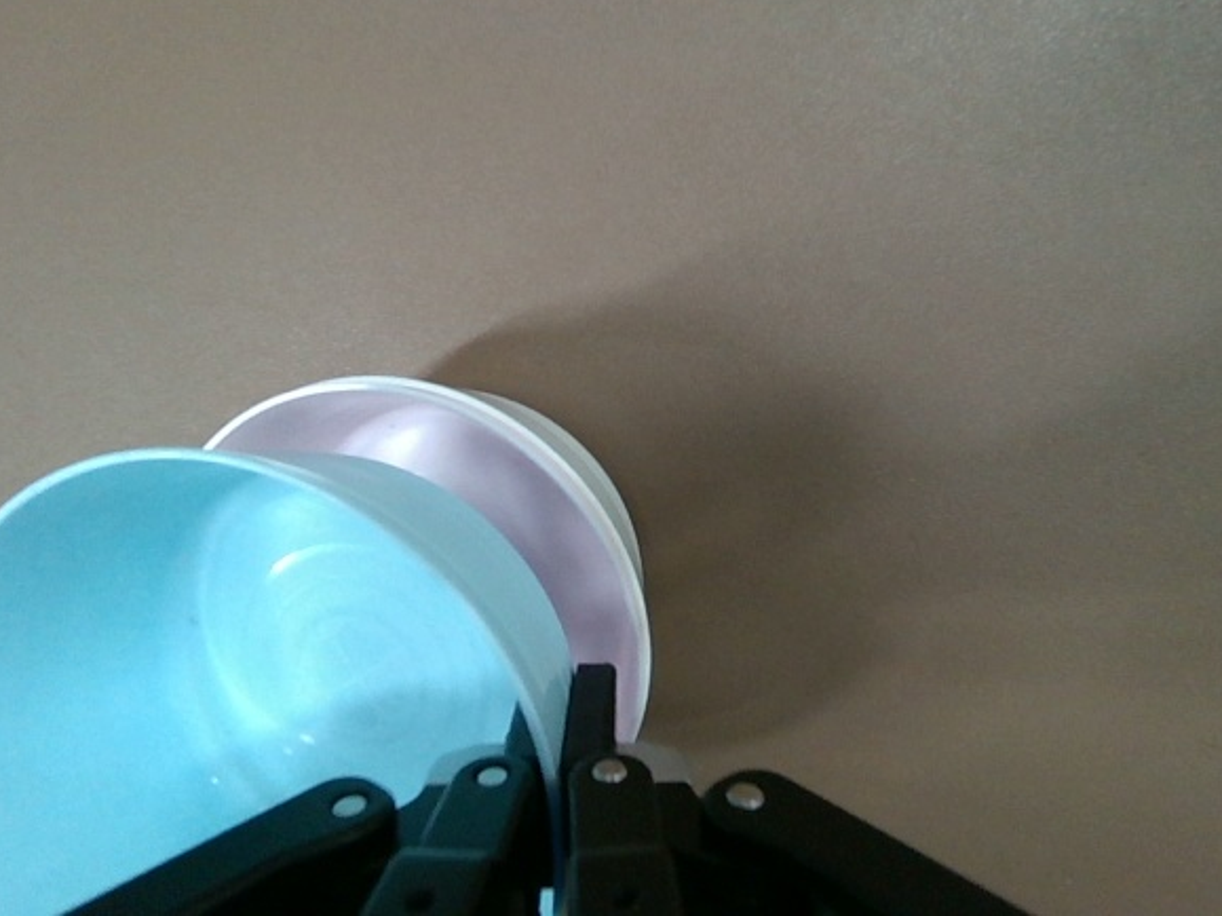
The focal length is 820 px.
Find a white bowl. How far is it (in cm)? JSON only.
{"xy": [592, 467], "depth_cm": 20.9}
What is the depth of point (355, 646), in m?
0.181
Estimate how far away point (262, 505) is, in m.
0.175
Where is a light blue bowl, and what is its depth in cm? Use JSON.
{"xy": [222, 642], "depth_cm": 18.4}
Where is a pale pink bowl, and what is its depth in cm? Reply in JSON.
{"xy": [513, 486], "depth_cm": 21.3}
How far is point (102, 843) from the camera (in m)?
0.166
